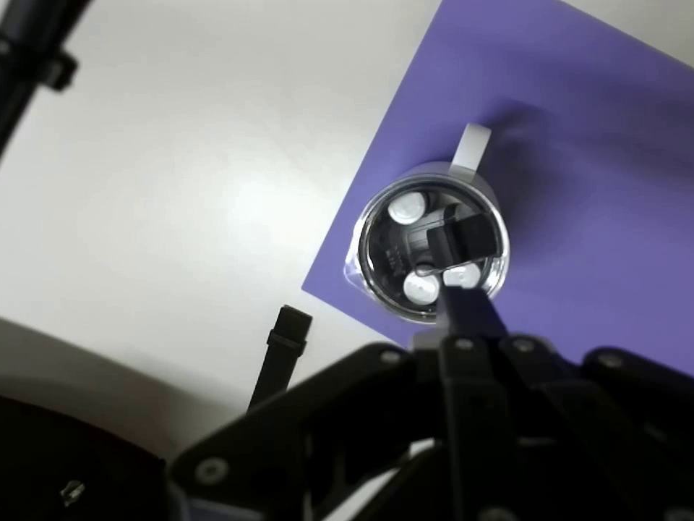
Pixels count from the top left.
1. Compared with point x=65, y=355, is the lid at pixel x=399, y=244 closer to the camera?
Yes.
